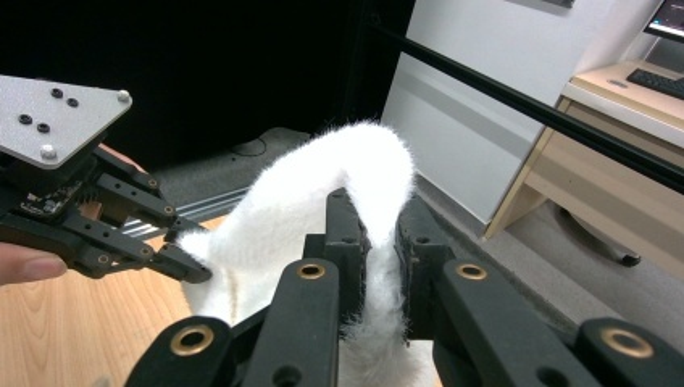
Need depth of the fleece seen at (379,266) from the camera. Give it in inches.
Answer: About 3.5 in.
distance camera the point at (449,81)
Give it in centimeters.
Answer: About 141.7 cm.
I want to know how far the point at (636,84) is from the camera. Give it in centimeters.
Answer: About 110.8 cm.
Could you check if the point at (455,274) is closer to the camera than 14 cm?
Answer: Yes.
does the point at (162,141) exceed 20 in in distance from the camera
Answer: Yes.
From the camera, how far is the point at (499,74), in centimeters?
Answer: About 123.7 cm.
